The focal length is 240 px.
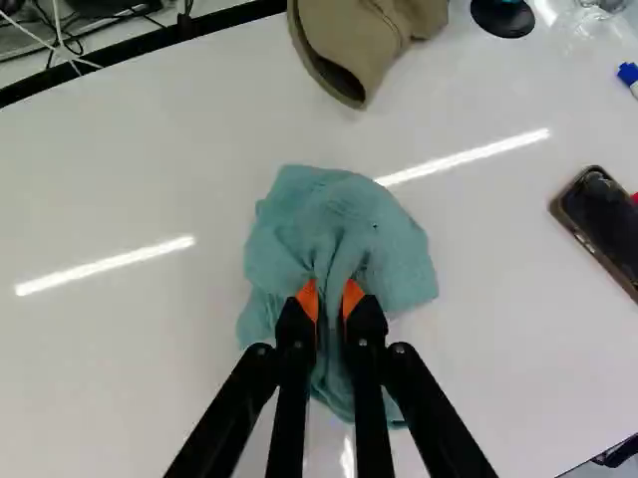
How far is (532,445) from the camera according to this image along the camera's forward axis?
8.32 inches

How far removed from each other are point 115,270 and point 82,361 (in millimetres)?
94

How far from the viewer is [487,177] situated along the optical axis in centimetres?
26.4

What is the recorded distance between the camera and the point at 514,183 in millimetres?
262

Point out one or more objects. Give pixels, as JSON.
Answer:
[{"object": "green towel", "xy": [349, 213]}]

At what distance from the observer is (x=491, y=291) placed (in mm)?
239

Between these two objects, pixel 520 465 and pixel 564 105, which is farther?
pixel 564 105

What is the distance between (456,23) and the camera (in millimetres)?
308

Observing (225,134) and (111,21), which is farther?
(111,21)

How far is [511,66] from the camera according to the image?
29.4cm

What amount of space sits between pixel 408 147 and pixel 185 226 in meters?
0.261

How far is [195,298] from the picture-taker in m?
0.240

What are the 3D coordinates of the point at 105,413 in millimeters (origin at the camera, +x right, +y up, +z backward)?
(-213, -159, -218)

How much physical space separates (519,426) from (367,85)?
369 millimetres

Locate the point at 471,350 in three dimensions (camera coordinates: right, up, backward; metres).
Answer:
(0.138, -0.099, -0.229)

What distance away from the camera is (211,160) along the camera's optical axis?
0.886 feet

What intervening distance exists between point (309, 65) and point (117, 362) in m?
0.391
